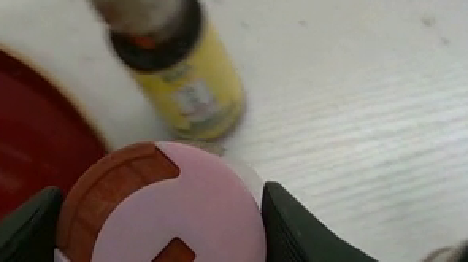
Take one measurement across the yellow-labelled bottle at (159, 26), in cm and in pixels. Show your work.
True size ≈ 3.4 cm
Opposite edges: (118, 54), (199, 1)
Size in pixels = √((199 - 118)² + (54 - 1)²) = 97 px
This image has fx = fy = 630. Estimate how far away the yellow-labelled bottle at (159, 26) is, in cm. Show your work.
Depth = focal length × true size / size in pixels = 630 × 3.4 / 97 = 22.1 cm
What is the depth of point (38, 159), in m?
0.330
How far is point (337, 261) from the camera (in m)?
0.095
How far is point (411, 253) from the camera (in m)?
0.282
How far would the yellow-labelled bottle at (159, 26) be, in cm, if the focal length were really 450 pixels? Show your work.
Depth = focal length × true size / size in pixels = 450 × 3.4 / 97 = 15.8 cm
